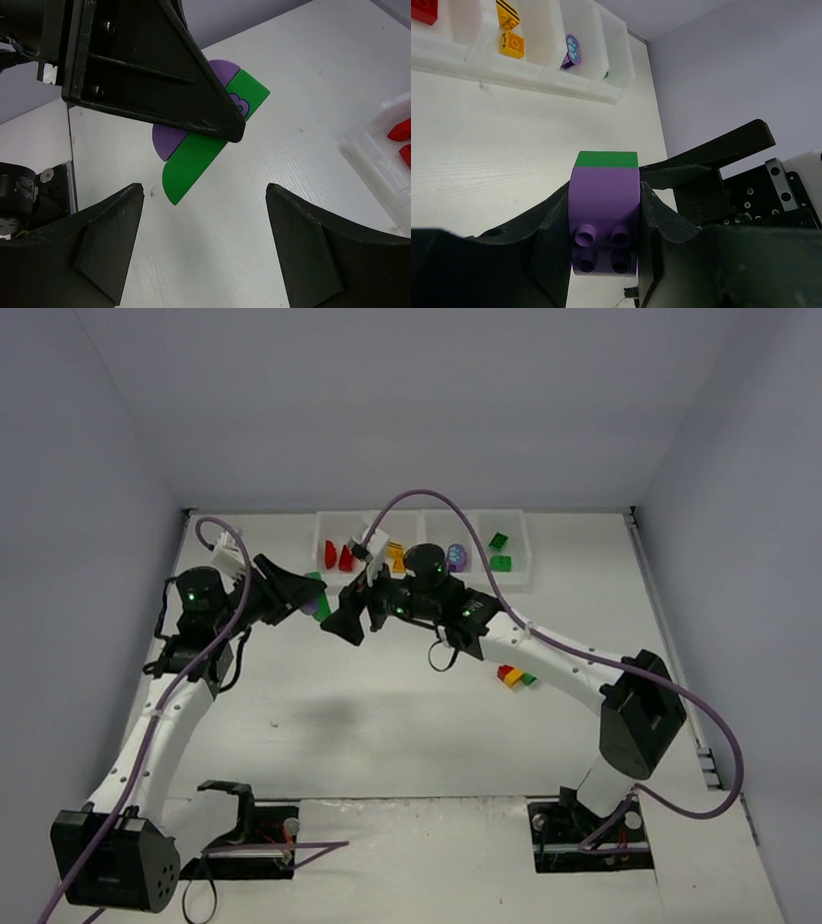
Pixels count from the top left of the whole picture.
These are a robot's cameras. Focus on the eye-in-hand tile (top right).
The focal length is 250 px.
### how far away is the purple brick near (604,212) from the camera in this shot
10.6 centimeters

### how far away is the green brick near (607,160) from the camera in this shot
12.2 centimeters

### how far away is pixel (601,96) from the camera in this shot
57.4 centimeters

